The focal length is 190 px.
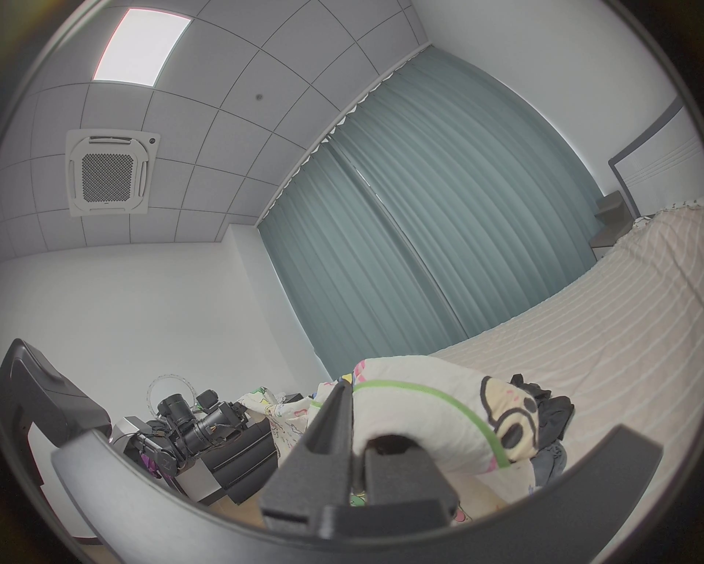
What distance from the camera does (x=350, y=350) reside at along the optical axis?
80.60 inches

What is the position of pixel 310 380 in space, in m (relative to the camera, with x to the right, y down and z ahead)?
(-0.476, 1.149, 2.042)

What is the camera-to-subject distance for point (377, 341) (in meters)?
1.869

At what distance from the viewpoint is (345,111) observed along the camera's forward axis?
65.98 inches

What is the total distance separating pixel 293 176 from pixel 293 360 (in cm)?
227.2

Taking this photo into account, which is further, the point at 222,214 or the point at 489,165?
the point at 222,214

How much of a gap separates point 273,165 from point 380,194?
4.397 ft

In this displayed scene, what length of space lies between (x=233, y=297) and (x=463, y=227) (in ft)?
8.865

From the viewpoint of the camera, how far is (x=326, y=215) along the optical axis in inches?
79.26

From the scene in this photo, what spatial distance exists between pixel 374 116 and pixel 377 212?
106.9 cm

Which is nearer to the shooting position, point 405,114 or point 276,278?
point 405,114

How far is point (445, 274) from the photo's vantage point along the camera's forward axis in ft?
4.806

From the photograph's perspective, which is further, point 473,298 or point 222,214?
point 222,214

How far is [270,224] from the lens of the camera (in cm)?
254.8

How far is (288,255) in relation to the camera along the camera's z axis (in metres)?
2.389

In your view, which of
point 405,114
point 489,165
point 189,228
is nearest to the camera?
point 489,165

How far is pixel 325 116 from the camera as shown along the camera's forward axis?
166.4 centimetres

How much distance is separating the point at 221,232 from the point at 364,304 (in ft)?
7.498

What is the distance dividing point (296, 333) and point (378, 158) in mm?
2154

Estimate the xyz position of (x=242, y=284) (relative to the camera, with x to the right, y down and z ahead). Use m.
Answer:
(-1.394, 0.032, 2.235)

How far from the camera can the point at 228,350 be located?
1882 mm

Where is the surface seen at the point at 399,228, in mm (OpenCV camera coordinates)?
(421, -470, 1619)

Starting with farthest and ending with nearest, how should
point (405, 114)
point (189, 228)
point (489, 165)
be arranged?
point (189, 228), point (405, 114), point (489, 165)
